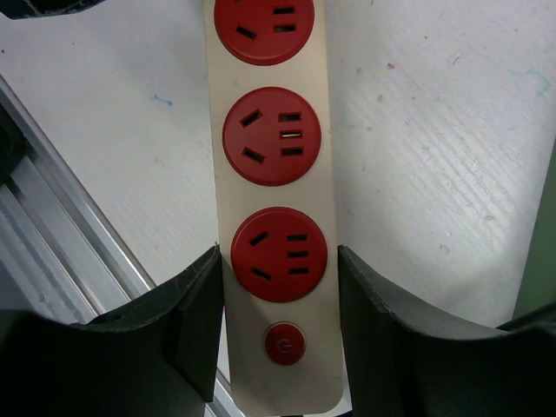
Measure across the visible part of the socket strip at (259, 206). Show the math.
Real size ≈ 4.3 cm
Opposite edges: (218, 209), (333, 203)
Size in the image = √((333 − 218)² + (209 − 203)²) = 115 px
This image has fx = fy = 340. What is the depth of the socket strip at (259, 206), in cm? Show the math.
Distance from the camera = focal length × real size / size in the image = 340 × 4.3 / 115 = 12.7 cm
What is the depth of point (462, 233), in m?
0.165
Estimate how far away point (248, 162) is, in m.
0.124
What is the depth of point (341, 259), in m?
0.127
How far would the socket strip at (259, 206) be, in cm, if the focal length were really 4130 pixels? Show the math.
Distance from the camera = focal length × real size / size in the image = 4130 × 4.3 / 115 = 154.4 cm
